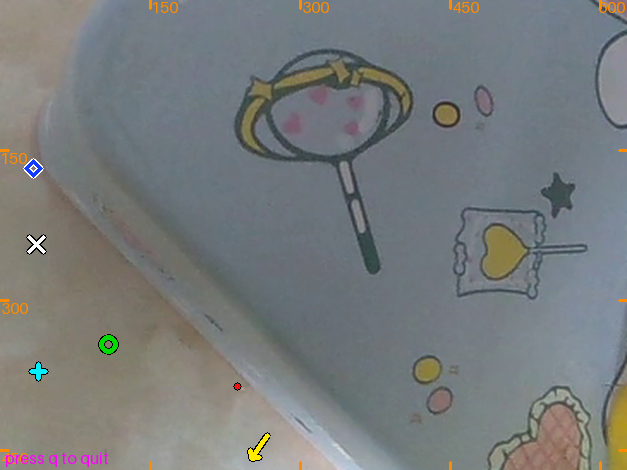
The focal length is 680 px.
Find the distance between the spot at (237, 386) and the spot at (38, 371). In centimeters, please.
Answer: About 4.2 centimeters.
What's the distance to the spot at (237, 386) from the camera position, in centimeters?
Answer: About 15.2 centimeters.
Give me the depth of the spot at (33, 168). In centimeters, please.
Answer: About 12.9 centimeters.
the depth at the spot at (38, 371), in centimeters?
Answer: About 13.2 centimeters.
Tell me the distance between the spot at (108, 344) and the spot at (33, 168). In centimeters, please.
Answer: About 3.8 centimeters.
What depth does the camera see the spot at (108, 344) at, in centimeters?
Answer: About 13.8 centimeters.
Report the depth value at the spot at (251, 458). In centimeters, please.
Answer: About 15.4 centimeters.
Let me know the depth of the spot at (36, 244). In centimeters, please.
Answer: About 13.0 centimeters.
